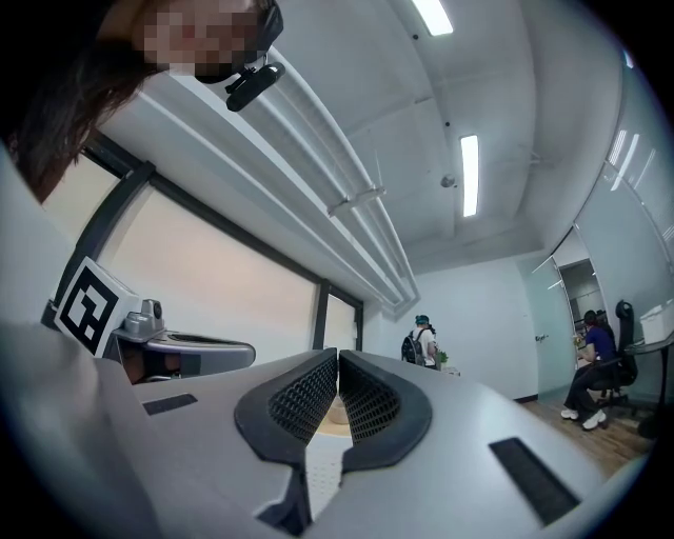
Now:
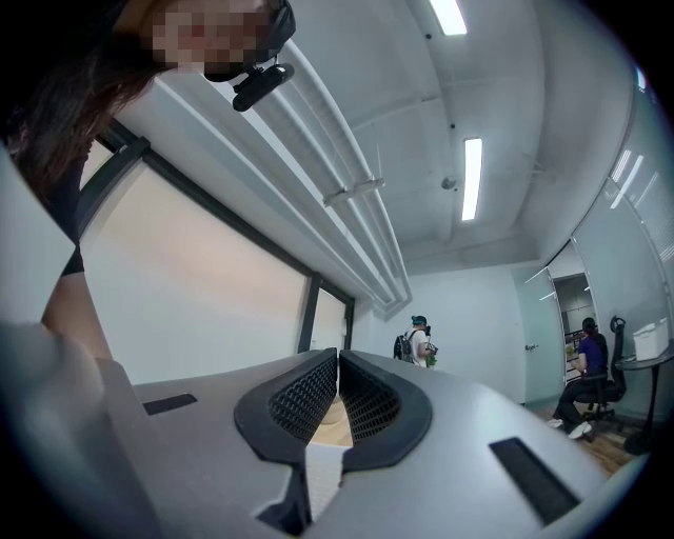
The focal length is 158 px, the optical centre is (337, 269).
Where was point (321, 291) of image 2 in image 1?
[330, 296]
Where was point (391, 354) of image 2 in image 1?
[397, 354]
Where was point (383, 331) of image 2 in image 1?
[393, 331]
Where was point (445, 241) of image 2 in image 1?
[449, 238]
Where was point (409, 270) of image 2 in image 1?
[415, 269]
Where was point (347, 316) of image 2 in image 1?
[356, 319]
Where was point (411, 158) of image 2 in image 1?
[408, 159]
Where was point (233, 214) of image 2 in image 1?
[242, 230]
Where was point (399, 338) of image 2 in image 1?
[408, 338]
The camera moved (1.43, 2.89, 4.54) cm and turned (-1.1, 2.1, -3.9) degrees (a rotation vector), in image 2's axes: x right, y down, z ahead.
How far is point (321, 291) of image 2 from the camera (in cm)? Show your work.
In image 1: (330, 296)
Lens distortion: small
Corrected for the turn = (330, 296) rotated by (1.1, -2.1, 3.9) degrees = (323, 292)
Parallax in x = 323 - 321 = 2 px, too small to triangulate
Depth by eye ~ 176.7 cm
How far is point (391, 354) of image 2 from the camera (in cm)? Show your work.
In image 1: (397, 354)
Lens distortion: too large to triangulate
Depth by eye ~ 256.3 cm
